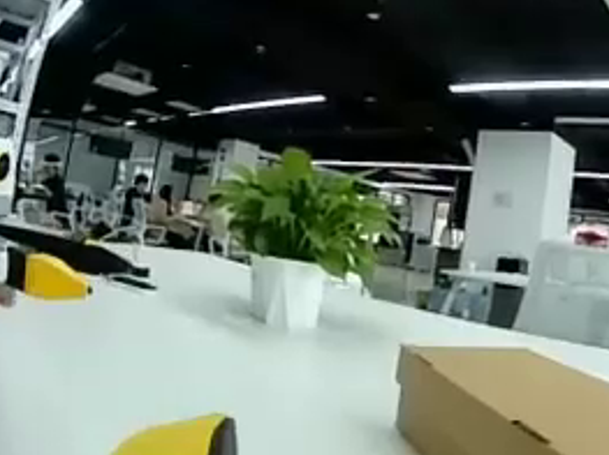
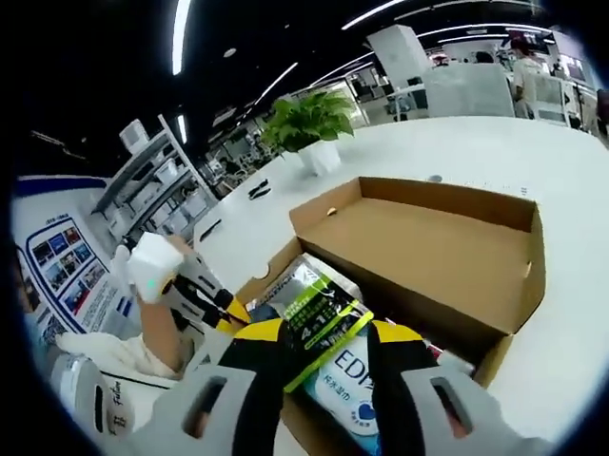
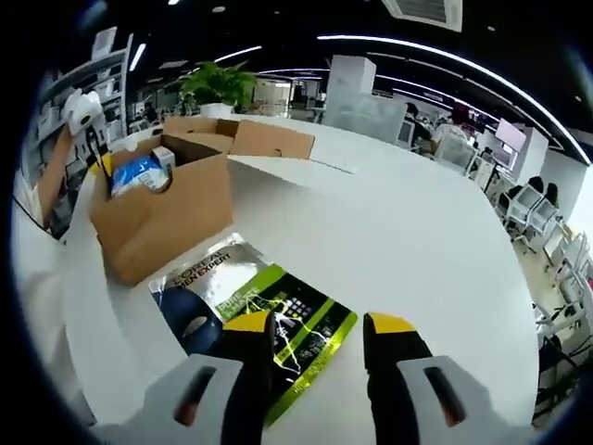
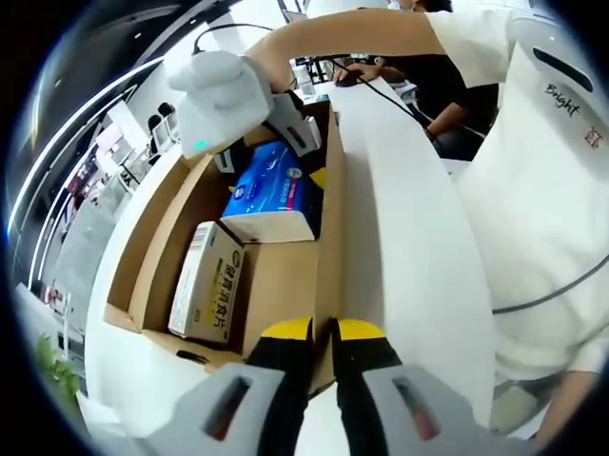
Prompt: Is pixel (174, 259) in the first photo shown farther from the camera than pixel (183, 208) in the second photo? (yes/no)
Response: No.

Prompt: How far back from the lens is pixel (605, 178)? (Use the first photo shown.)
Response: 4.9m.

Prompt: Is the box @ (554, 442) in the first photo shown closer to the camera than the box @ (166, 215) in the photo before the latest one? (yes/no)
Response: No.

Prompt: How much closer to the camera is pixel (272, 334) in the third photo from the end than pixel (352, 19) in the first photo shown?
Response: 3.5m.

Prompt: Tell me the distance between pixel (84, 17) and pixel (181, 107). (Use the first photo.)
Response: 1.8m.

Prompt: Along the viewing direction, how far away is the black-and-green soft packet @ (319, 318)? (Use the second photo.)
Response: 0.2m.

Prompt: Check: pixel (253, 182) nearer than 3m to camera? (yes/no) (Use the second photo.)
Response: Yes.

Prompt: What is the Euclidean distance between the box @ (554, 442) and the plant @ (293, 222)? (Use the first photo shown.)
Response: 0.7m.

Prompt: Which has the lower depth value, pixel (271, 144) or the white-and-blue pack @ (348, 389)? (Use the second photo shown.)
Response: The white-and-blue pack @ (348, 389).

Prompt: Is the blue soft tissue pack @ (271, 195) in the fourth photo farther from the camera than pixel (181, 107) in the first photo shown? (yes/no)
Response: No.

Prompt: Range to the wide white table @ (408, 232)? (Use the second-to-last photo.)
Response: 0.3m.

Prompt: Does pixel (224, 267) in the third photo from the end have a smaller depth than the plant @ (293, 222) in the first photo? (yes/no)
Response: Yes.

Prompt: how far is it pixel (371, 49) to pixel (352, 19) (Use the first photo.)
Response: 0.5m.

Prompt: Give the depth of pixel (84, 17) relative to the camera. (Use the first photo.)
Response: 4.2m.

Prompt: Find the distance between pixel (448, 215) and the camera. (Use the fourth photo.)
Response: 0.2m.

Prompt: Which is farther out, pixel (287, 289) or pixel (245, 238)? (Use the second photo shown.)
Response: Pixel (245, 238).

